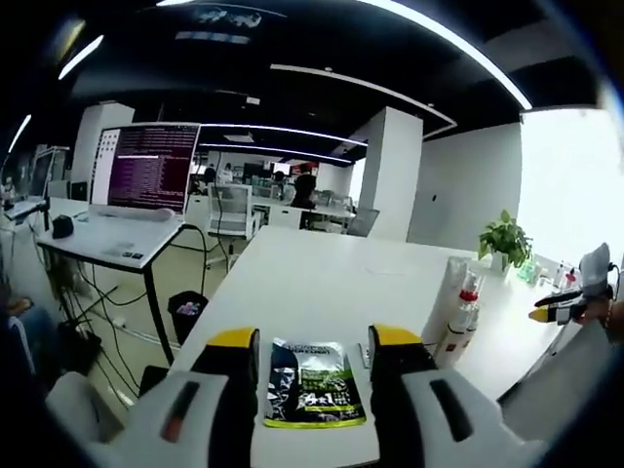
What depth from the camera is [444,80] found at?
1686mm

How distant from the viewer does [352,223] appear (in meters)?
2.55

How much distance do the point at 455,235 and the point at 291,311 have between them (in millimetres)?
3249

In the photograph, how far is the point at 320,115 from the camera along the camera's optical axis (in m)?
3.90

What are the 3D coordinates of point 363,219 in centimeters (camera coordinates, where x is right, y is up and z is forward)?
(56.7, 17.2, 241.5)

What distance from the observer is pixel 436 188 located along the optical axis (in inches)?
131.15

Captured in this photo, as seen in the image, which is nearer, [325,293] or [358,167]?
[325,293]

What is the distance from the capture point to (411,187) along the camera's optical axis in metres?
2.97

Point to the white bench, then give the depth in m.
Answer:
[322,268], 0.665 m

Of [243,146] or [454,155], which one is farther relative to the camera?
[243,146]

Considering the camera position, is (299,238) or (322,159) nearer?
(299,238)

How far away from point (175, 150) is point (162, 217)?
166 millimetres

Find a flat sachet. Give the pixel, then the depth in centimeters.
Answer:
[312, 381], 23.0 centimeters

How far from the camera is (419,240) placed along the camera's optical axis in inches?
143.19

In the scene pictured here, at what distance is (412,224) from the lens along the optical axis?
3920 mm

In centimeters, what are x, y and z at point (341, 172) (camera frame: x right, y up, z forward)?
(65.6, 156.8, 500.6)

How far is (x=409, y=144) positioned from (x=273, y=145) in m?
3.52

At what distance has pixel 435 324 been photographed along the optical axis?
265 millimetres

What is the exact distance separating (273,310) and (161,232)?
285mm
